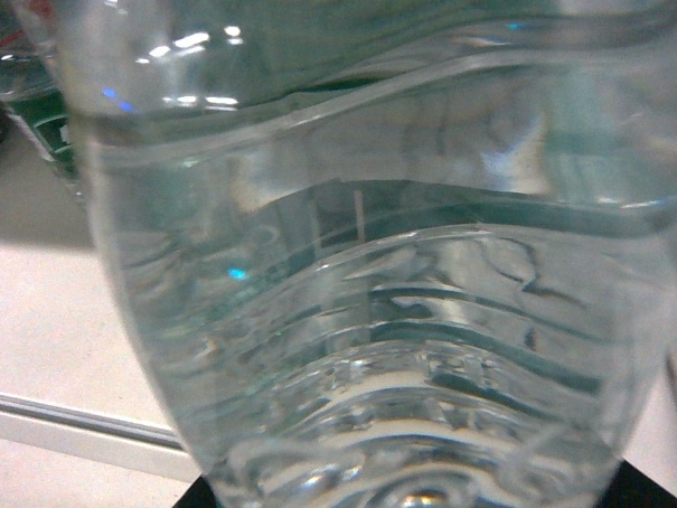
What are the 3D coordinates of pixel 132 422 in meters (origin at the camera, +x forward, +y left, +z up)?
(0.233, 0.107, -0.088)

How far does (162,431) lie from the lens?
0.23 m

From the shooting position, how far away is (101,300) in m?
0.29

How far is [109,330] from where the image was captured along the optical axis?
0.893 ft

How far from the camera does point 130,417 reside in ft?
0.77

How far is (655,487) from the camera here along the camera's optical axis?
70 millimetres

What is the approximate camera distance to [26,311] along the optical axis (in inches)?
11.63

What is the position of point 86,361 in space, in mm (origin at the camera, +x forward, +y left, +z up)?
(261, 146, -63)

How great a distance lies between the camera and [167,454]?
0.22 metres

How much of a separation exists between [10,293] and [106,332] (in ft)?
0.31

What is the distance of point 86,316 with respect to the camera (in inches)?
11.14

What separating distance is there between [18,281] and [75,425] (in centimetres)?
13.4

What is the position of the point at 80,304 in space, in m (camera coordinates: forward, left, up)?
(0.291, 0.167, -0.033)

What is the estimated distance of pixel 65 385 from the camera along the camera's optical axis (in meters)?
0.25
